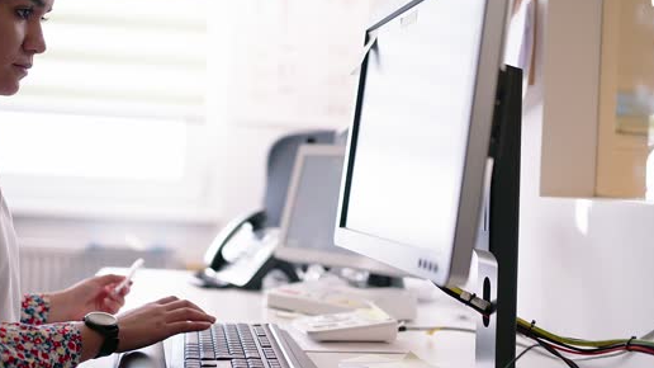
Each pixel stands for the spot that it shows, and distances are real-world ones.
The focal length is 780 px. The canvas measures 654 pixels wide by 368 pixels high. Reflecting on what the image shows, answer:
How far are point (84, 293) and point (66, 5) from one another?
2074 millimetres

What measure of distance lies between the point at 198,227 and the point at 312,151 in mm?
1338

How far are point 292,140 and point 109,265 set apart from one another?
3.24 ft

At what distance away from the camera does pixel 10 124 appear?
10.4ft

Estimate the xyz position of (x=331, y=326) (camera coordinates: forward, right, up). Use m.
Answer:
(1.26, 0.01, -0.23)

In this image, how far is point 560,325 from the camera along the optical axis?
1266 mm

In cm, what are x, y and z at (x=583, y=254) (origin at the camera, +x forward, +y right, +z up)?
(120, 38, -10)

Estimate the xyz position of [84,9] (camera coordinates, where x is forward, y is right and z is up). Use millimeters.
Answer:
(3143, -1003, 721)

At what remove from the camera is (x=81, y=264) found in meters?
3.06

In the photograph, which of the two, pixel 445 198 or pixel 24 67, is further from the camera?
pixel 24 67

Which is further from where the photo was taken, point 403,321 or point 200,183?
point 200,183

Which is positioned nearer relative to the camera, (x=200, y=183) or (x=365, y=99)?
(x=365, y=99)

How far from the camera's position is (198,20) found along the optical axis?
324cm

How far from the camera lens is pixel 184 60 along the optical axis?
10.6ft

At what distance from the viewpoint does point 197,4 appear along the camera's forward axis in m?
3.24

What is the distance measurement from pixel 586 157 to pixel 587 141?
27 millimetres

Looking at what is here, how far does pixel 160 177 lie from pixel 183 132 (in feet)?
0.70

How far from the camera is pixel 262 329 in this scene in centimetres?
116

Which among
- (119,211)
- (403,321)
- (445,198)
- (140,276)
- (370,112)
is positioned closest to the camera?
(445,198)

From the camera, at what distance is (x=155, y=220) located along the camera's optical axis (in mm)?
3156

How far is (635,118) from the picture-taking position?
127cm

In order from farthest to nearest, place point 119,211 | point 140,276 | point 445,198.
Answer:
point 119,211 → point 140,276 → point 445,198

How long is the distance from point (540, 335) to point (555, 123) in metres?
0.38
